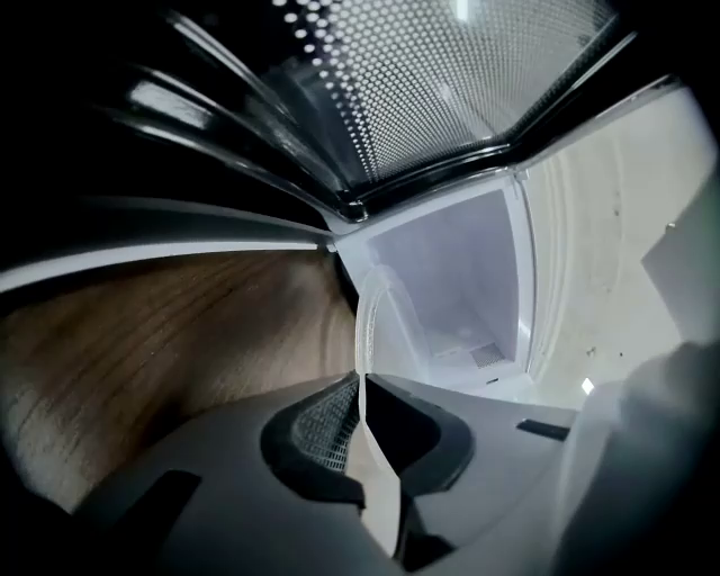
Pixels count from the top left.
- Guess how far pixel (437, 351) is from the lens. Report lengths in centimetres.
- 34.3 centimetres
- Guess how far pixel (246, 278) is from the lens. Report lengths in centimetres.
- 8.7 centimetres
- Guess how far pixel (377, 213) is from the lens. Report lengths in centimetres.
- 13.2 centimetres
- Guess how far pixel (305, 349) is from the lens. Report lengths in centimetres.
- 11.5 centimetres
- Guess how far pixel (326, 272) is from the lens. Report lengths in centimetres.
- 19.1 centimetres
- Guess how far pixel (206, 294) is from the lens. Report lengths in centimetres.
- 6.2 centimetres
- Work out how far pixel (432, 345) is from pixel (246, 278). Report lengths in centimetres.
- 38.6 centimetres
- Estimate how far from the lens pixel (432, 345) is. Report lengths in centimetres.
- 36.5 centimetres
